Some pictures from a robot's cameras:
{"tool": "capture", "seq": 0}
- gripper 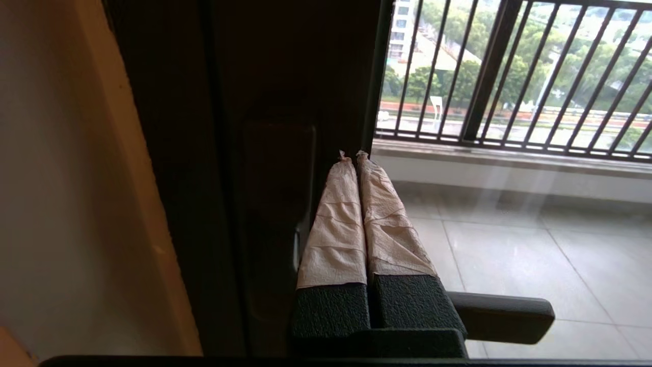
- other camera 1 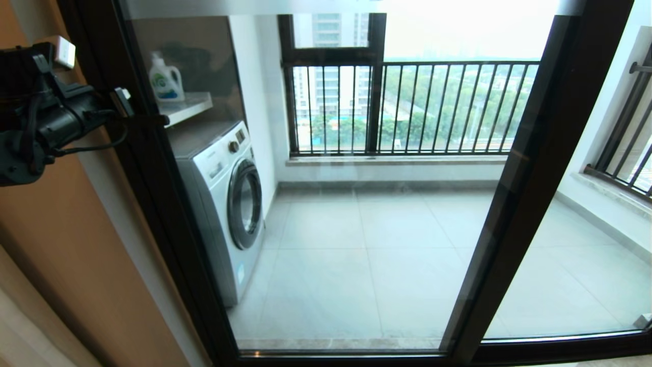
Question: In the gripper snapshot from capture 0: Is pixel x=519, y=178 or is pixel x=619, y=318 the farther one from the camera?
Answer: pixel x=519, y=178

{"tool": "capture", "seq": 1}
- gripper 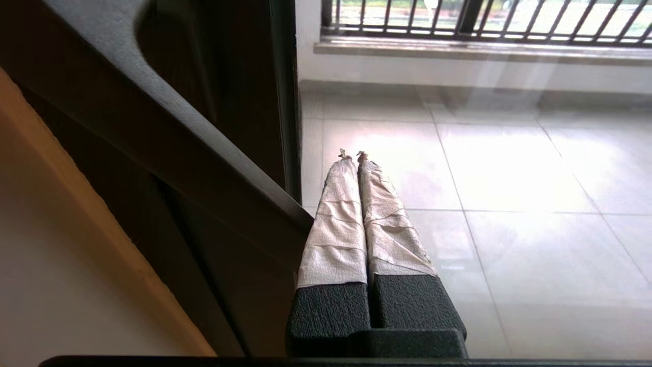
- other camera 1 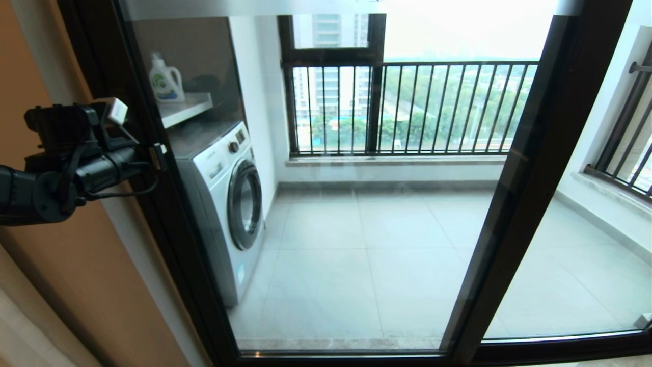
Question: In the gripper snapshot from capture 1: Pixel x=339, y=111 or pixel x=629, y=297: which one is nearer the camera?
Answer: pixel x=629, y=297

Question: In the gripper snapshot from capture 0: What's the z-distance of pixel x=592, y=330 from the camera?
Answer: 138 cm

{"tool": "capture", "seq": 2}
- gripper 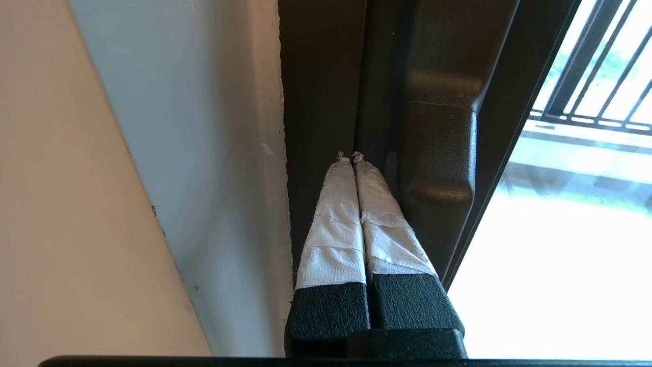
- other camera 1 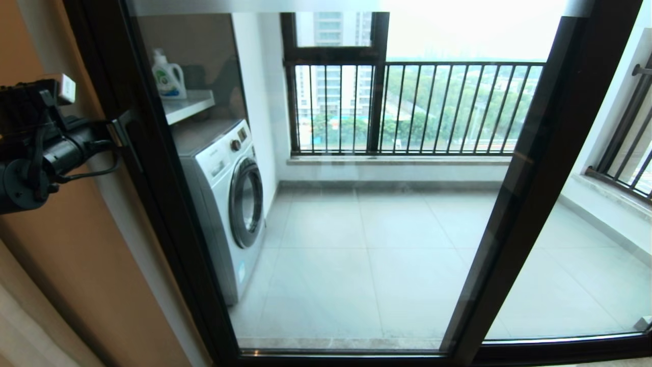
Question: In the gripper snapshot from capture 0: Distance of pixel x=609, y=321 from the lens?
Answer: 142 cm

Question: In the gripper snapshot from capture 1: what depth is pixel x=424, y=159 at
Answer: 161 cm

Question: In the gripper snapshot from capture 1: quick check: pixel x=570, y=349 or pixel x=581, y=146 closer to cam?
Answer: pixel x=570, y=349

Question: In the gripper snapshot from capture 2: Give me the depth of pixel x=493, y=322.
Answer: 122 cm

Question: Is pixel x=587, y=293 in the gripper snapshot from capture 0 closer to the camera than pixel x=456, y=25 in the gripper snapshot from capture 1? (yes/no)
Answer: yes

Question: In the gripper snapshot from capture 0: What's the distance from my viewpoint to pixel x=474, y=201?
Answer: 201 cm

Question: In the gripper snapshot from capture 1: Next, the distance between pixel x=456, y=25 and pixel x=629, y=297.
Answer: 156 cm

